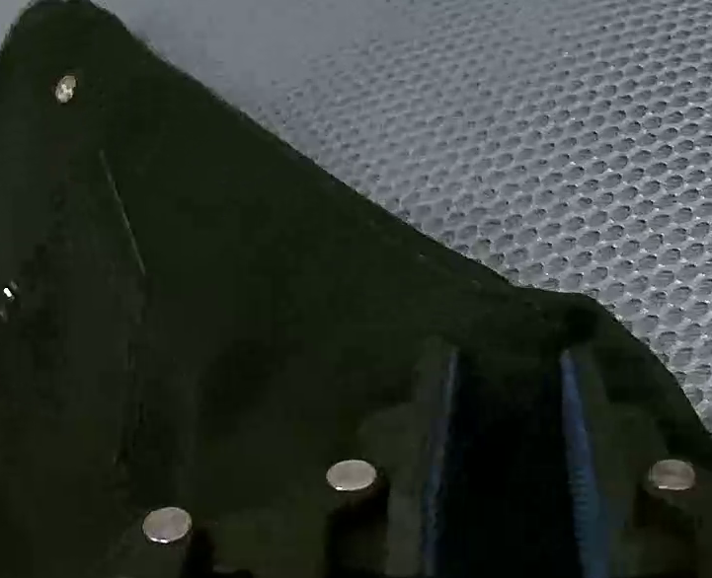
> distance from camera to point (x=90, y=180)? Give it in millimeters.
roughly 190 millimeters
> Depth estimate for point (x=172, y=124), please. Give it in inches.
roughly 7.5 inches
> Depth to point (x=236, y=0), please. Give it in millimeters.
roughly 264 millimeters
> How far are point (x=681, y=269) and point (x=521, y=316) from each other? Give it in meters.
roughly 0.046 meters
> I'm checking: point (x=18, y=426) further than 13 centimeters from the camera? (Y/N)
Y
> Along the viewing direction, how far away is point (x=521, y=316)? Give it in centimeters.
roughly 12.5 centimeters
